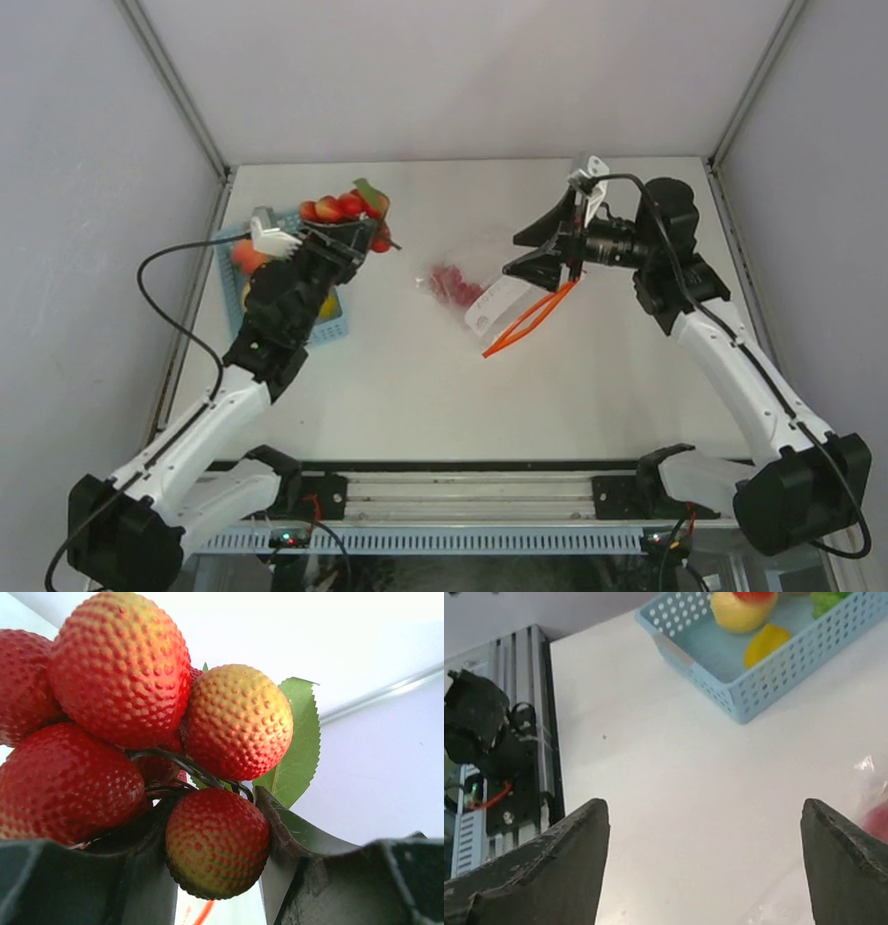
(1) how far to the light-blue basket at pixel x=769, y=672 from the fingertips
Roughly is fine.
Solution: 41 cm
